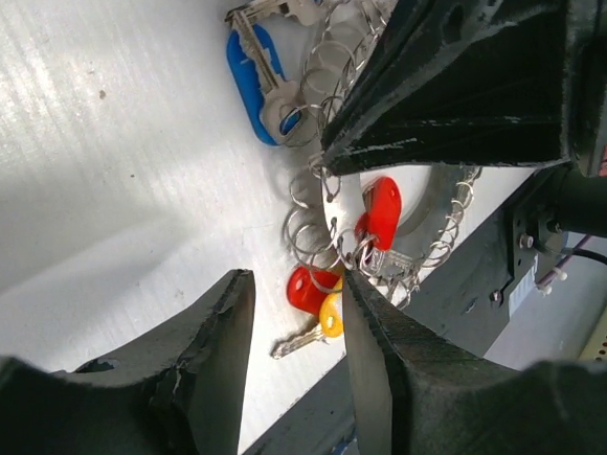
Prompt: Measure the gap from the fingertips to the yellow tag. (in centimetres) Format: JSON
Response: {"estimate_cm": 8.0}

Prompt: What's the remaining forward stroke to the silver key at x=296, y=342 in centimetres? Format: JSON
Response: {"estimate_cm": 1.8}

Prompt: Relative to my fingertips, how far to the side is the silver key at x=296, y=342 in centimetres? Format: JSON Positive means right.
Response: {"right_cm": -0.1}

